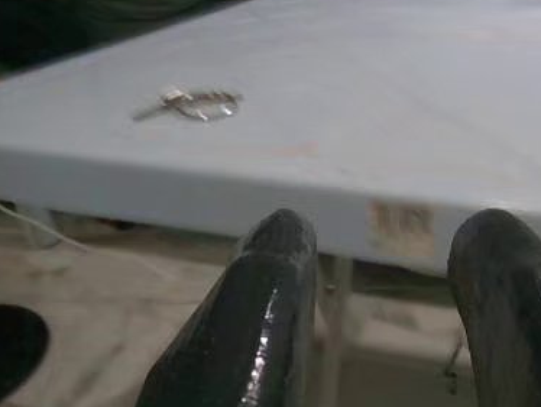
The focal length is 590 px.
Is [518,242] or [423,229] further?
[423,229]

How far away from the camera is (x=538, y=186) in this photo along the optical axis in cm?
26.3

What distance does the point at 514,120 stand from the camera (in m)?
0.344

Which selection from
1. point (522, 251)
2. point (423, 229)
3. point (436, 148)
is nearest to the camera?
point (522, 251)

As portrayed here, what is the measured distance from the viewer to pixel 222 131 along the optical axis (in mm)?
371

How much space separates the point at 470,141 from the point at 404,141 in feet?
0.124

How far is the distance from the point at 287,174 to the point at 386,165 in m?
0.052

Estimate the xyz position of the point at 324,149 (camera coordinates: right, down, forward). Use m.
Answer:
(0.031, -0.030, 0.328)

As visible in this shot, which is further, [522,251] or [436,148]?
[436,148]

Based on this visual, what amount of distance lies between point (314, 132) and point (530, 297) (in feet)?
0.961

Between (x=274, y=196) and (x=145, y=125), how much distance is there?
14.0cm

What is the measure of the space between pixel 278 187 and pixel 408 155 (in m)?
0.074

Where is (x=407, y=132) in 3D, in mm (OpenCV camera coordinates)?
(82, -42, 341)

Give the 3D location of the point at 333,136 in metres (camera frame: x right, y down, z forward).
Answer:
(0.038, -0.039, 0.346)

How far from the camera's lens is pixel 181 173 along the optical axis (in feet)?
1.038

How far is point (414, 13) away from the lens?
0.732 m

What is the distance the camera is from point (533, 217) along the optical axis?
24.0 cm

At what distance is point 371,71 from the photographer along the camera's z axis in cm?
47.8

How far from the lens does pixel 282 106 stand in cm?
40.8

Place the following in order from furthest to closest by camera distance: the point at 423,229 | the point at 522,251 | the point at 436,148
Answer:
the point at 436,148 → the point at 423,229 → the point at 522,251

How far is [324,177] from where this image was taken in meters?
0.291

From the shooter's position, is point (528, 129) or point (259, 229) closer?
point (259, 229)

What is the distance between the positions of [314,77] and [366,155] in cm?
18.0
